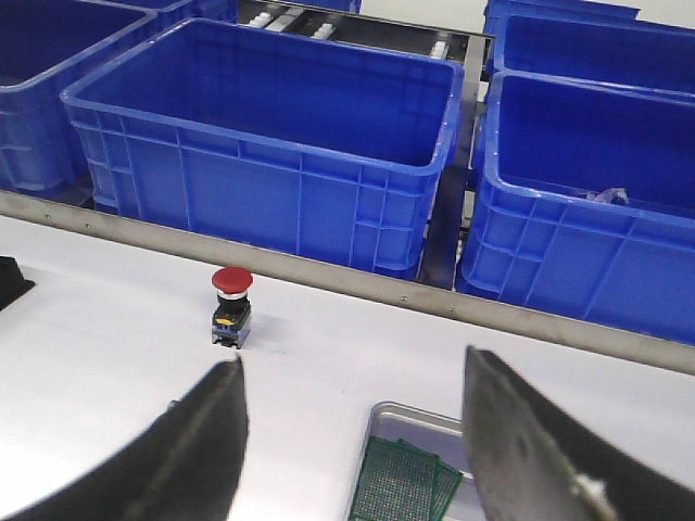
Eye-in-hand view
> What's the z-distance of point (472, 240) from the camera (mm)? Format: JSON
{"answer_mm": 591}
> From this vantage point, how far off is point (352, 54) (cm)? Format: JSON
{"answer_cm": 77.7}
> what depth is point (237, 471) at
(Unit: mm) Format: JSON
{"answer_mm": 106}
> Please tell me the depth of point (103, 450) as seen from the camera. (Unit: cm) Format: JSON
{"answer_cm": 42.5}
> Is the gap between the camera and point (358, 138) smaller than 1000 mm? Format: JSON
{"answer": true}
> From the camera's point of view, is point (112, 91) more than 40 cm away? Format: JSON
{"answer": true}
